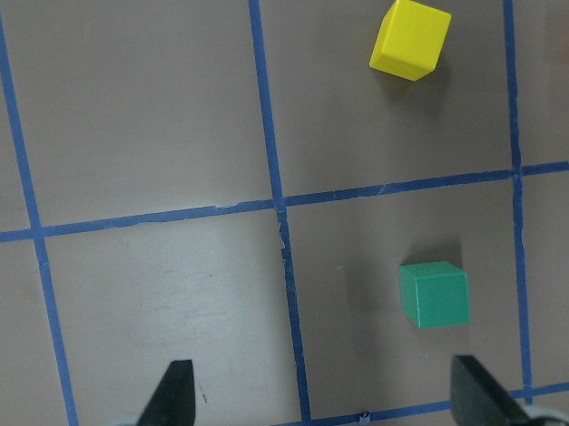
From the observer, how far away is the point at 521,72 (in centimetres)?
41.9

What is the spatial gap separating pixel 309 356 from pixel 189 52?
330 mm

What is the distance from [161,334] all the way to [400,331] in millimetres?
249

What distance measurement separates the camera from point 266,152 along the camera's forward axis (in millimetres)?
419

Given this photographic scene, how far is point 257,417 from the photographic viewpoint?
44.7 centimetres

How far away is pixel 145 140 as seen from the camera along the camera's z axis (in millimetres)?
414

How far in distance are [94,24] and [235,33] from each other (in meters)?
0.133

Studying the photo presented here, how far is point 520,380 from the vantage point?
1.486ft

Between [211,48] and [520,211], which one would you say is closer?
[211,48]

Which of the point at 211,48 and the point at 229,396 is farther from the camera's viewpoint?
the point at 229,396

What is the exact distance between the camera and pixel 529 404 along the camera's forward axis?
0.456m

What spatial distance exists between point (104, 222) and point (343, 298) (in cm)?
25.4

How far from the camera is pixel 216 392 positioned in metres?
0.443

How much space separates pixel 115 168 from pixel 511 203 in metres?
0.402

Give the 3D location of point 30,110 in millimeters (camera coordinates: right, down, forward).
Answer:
(-245, -100, 408)

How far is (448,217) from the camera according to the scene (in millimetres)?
432

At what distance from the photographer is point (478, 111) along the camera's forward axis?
42.2 centimetres

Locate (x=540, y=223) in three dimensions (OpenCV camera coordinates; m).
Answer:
(0.266, 0.011, 0.436)

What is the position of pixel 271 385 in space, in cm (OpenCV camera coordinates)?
(-1.3, 18.3, 44.4)

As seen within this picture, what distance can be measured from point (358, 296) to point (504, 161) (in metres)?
0.202
